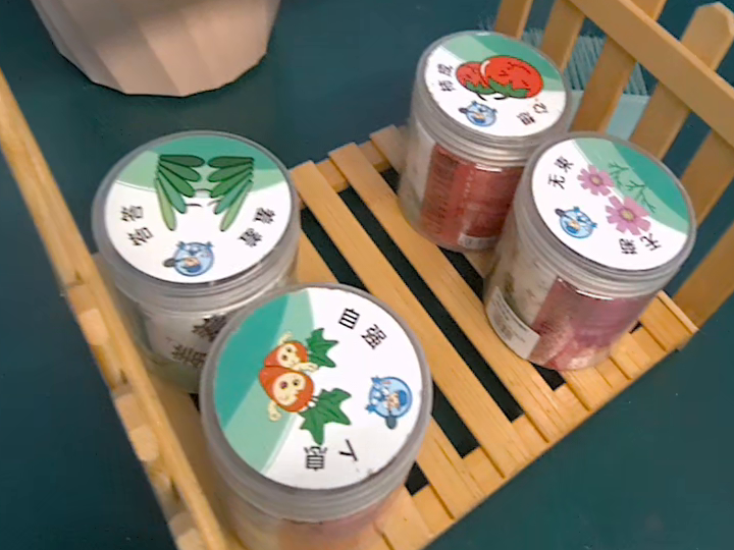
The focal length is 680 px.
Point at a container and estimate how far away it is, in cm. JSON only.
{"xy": [313, 380], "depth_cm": 24.4}
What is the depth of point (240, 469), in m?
0.225
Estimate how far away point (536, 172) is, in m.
0.316
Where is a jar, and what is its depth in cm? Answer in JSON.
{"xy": [489, 96], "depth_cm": 34.0}
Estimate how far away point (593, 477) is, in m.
0.347
